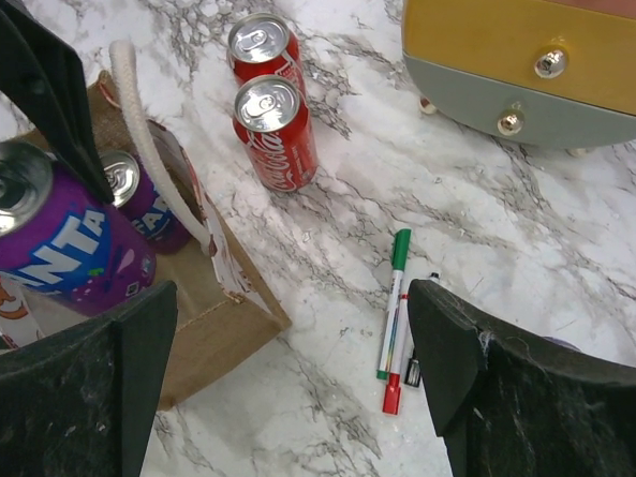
How far does the marble table located at (321, 223) lie from the point of view of this shot? Measure in cm. Digits only.
42.7
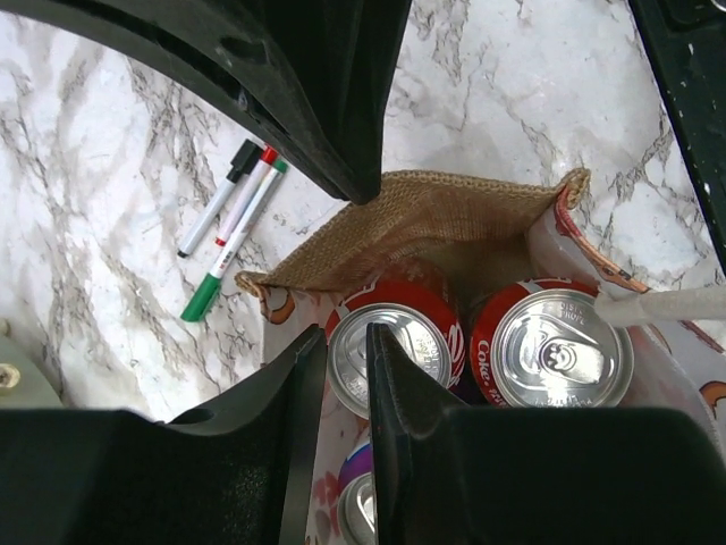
How far does the purple can located at (361, 500) lie from the point of view of this shot? Measure in cm. Digits only.
18.9
